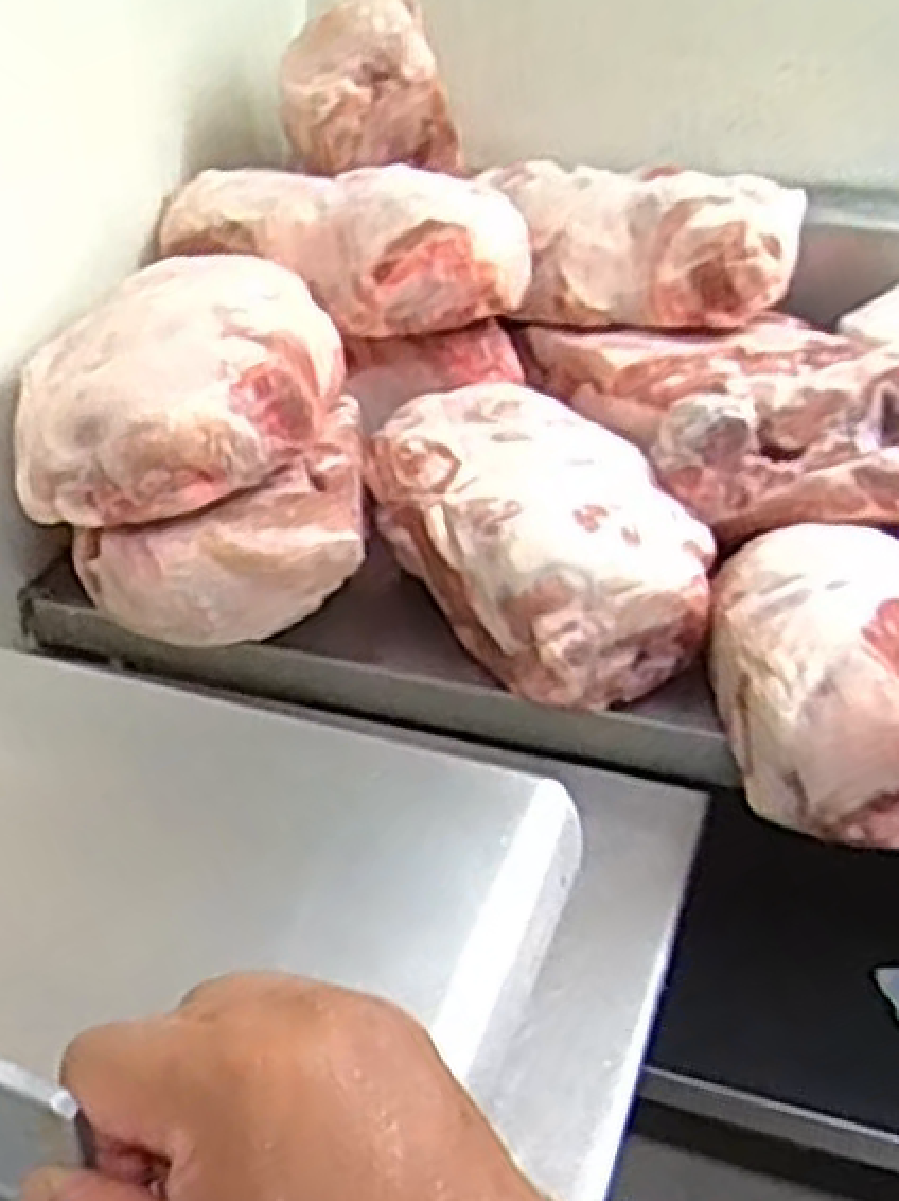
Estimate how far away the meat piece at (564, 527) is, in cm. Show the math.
Edge pixels: (413, 399), (666, 683)
Physical size ~ 31.2 cm
Size in pixels = sqrt((666 - 413)**2 + (683 - 399)**2) = 380 px
Focal length ~ 1390 px
Distance = focal length * physical size / size in pixels = 1390 * 31.2 / 380 = 114.1 cm
